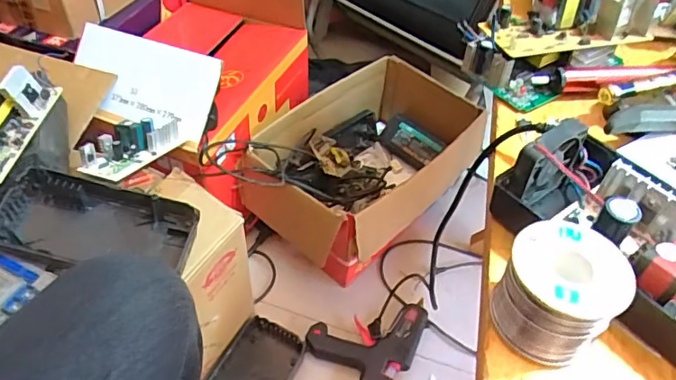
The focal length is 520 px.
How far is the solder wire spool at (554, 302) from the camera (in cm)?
26.1
